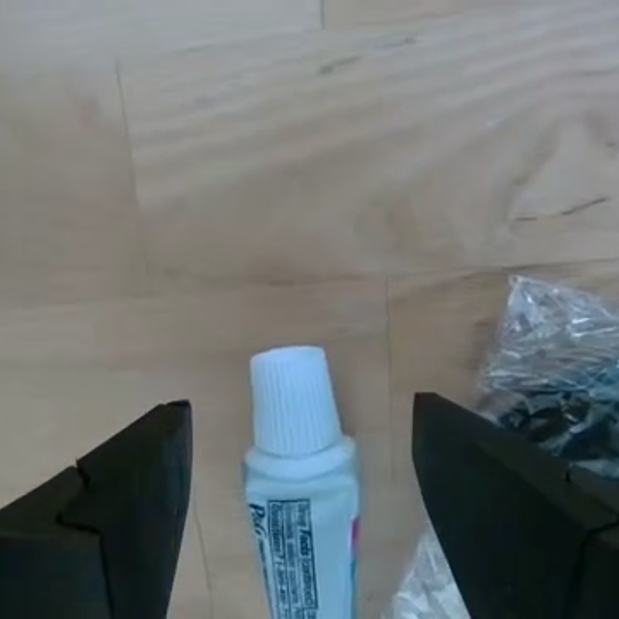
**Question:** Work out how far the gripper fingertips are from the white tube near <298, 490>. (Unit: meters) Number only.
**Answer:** 0.015

